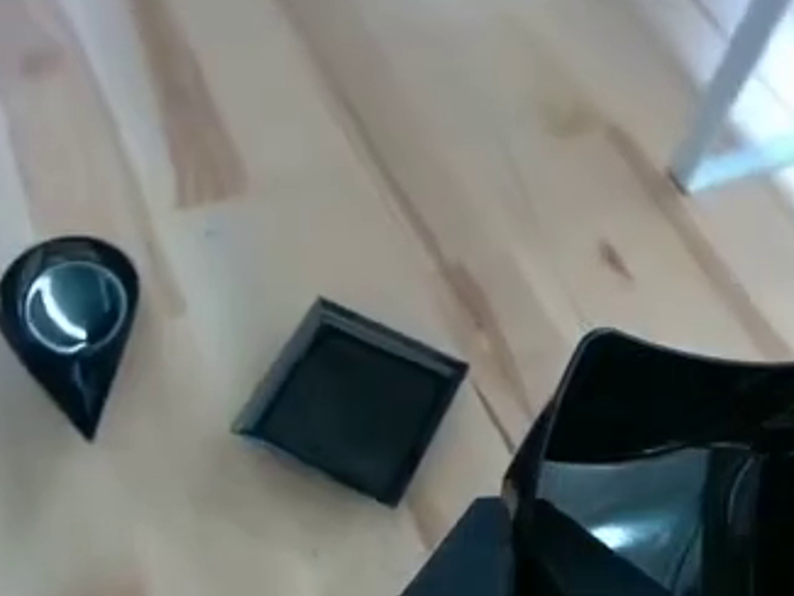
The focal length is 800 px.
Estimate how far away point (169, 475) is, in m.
0.272
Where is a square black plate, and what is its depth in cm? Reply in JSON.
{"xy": [355, 389], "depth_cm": 28.5}
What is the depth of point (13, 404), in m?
0.276
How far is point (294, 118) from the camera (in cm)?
35.5
